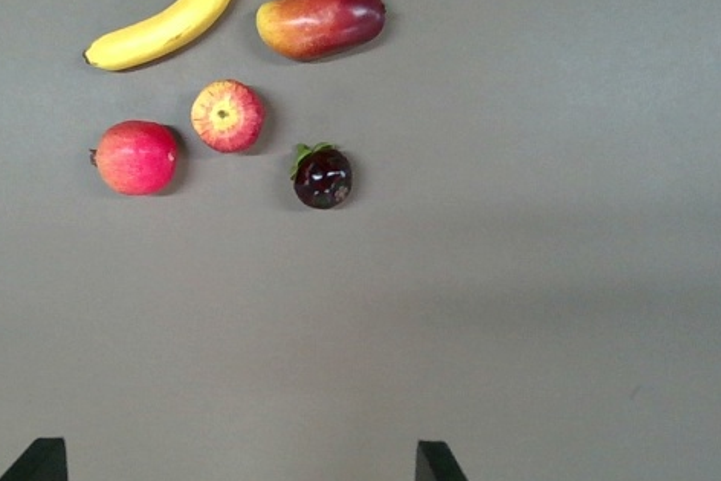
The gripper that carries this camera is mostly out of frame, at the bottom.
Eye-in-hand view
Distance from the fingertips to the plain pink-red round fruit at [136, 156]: 44.9 centimetres.
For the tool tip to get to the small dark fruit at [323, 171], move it 5.3 centimetres to the right, 9.9 centimetres up and 41.9 centimetres forward.
